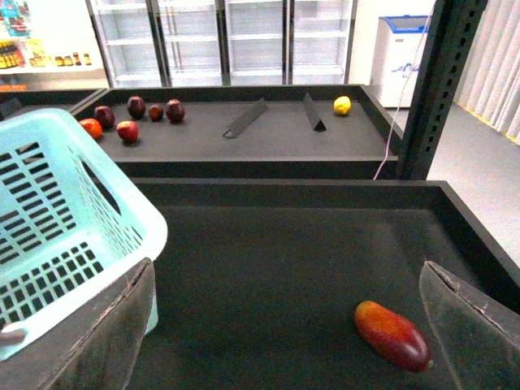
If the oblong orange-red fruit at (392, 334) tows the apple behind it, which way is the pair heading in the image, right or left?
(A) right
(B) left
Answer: (A)
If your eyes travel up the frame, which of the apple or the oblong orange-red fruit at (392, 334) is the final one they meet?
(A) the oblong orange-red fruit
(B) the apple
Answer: (B)
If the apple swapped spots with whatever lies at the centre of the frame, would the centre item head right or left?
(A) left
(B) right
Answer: (A)
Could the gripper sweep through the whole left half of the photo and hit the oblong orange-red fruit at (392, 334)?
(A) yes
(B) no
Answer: (B)
